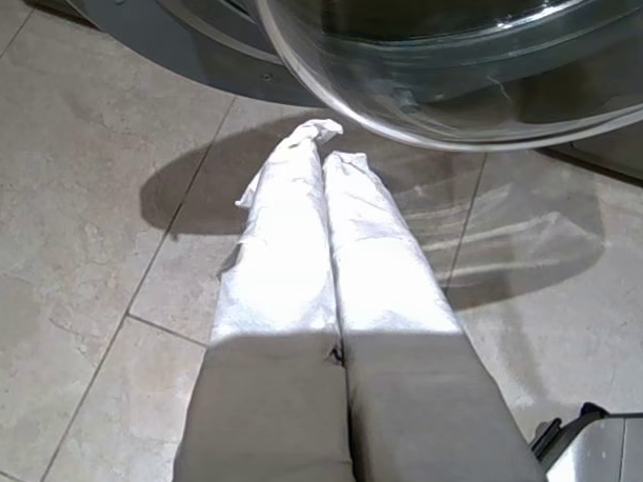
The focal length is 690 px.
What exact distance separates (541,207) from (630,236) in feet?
0.359

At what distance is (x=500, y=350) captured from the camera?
800 millimetres

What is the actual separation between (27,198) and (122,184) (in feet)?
0.418

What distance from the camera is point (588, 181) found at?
0.893 m

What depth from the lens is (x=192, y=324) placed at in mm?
802

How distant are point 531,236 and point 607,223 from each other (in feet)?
0.320

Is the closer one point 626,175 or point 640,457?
point 640,457

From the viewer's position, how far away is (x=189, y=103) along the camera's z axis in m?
0.932

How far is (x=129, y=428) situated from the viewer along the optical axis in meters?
0.752

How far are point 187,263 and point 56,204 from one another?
20.0 centimetres

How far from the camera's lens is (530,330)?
2.661 feet

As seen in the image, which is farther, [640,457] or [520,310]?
[520,310]

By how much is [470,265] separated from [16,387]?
55.7 cm

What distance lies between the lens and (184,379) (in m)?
0.779

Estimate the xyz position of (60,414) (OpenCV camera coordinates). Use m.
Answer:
(-0.296, 0.197, 0.757)

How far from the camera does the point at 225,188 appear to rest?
87.8 centimetres

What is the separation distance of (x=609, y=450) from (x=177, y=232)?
539 millimetres

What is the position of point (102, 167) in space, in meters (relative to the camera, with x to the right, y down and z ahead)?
(-0.294, -0.099, 0.887)

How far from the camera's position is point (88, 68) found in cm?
95.6

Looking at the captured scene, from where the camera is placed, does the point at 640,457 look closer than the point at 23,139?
Yes

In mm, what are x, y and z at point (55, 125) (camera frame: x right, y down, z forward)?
(-372, -161, 913)
